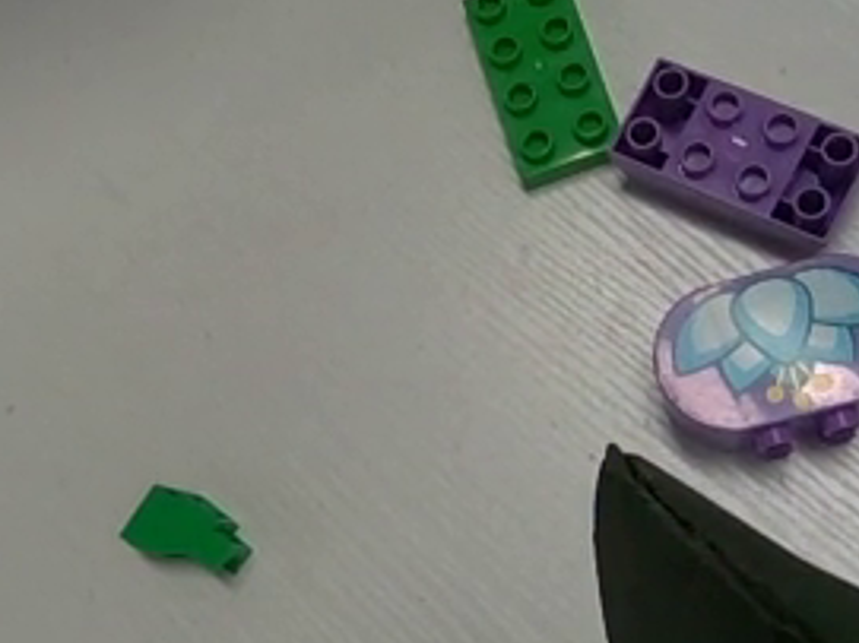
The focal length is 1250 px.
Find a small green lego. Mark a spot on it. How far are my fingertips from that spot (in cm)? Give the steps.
Where the fingertips would meet: pixel (274, 480), depth ≈ 14.9 cm
Small green lego: pixel (185, 530), depth ≈ 36.1 cm
Forward = object depth - fingertip depth = 36.1 - 14.9 = 21.2 cm
Right of the fingertips ≈ -3.5 cm
Down from the fingertips ≈ 3.8 cm
Distance = sqrt(forward^2 + right^2 + down^2) = sqrt(21.2^2 + (-3.5)^2 + 3.8^2) = 21.8 cm
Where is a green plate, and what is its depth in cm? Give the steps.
Position in the image: (537, 71)
Edges: (493, 94), (595, 58)
Apparent size = sqrt((595 - 493)^2 + (94 - 58)^2) = 108 px
Actual size ≈ 3.1 cm
Depth = focal length * actual size / apparent size = 1250 * 3.1 / 108 = 35.9 cm
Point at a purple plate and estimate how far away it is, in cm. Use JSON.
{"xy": [749, 153], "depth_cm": 33.2}
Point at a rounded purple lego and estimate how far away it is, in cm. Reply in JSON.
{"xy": [787, 346], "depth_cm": 30.5}
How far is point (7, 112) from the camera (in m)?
0.43
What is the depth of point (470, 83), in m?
0.38
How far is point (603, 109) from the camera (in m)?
0.36
